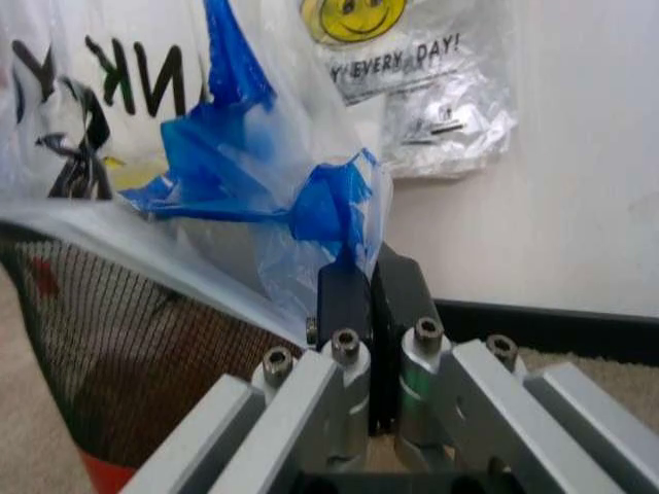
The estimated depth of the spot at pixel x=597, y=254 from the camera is four hundred five millimetres.
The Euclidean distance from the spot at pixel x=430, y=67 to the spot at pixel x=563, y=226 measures two hundred twenty-one millimetres.
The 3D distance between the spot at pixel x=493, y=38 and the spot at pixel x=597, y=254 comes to two hundred thirty-four millimetres.
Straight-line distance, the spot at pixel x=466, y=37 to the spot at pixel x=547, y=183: one hundred sixty-five millimetres.
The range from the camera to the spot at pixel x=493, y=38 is three hundred seventy-nine millimetres.
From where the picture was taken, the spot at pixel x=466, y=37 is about three hundred ninety millimetres away.
